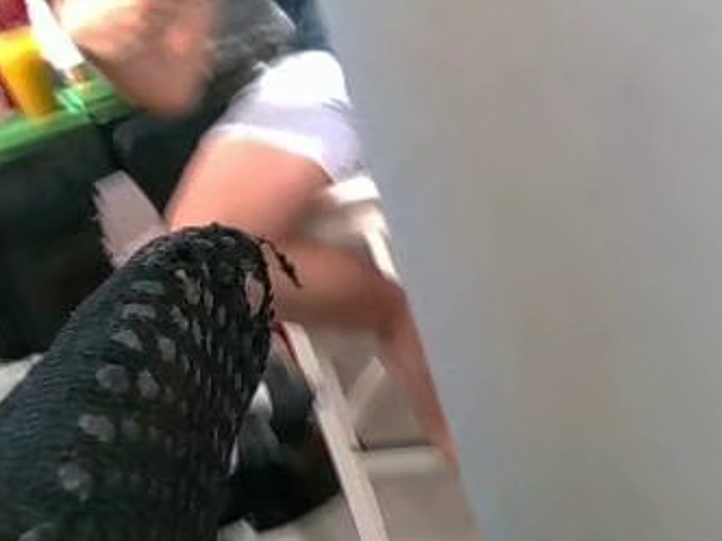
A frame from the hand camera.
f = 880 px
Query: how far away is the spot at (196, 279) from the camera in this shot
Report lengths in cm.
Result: Approx. 8.5 centimetres.
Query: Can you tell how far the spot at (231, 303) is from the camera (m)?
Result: Approx. 0.086 metres.
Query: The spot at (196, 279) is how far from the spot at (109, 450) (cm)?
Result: Approx. 2.4 centimetres.
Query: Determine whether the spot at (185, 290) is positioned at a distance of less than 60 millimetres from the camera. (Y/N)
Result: N.
